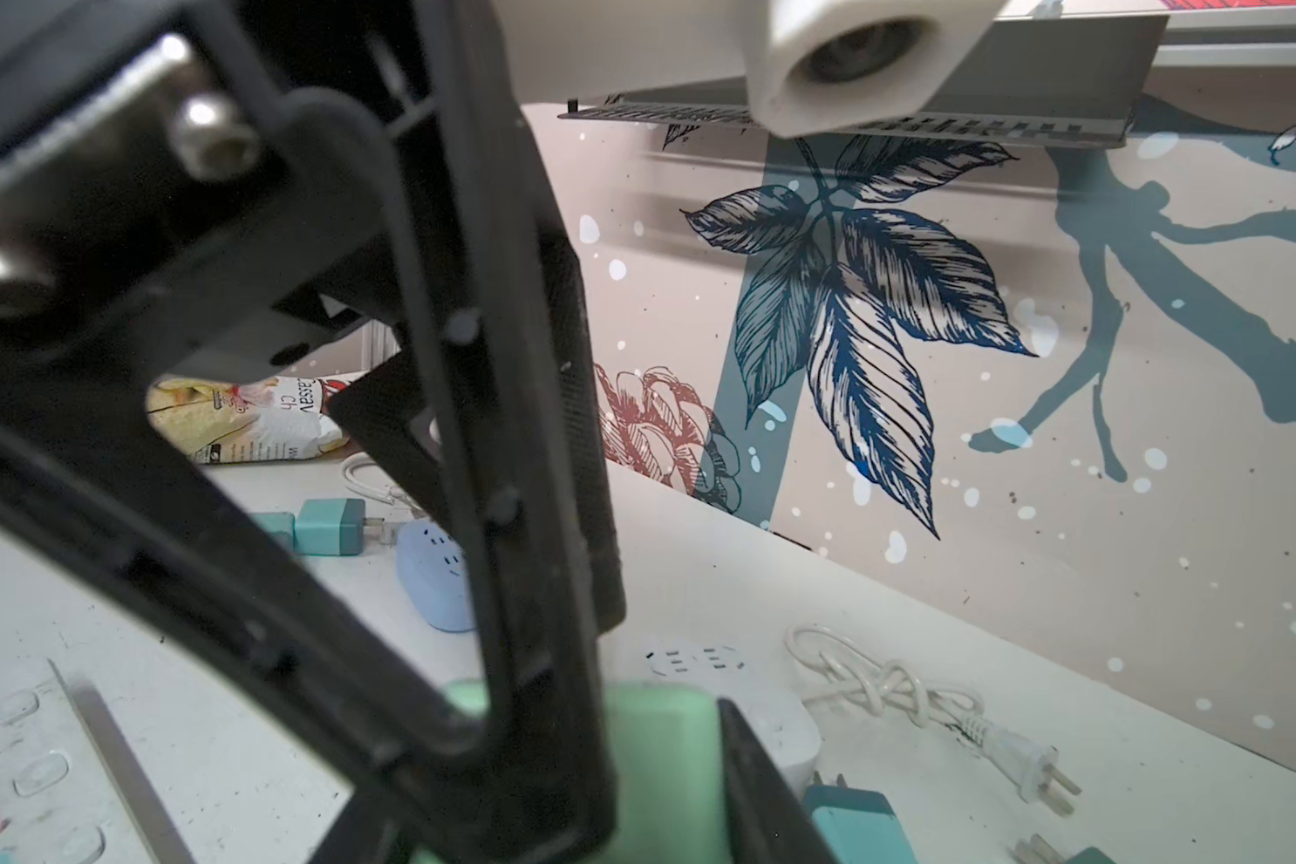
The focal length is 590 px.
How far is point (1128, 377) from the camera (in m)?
0.44
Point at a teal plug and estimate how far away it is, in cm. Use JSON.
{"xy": [850, 814], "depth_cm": 27.2}
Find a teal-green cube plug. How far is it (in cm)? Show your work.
Position in the image: (333, 517)
Edge pixels: (293, 526), (363, 526)
Span in the image = 363 - 293 = 70 px
Physical span ≈ 4.9 cm
Depth = focal length · physical span / span in the image = 590 · 4.9 / 70 = 41.3 cm
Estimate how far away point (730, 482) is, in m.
0.64
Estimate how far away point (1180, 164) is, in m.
0.41
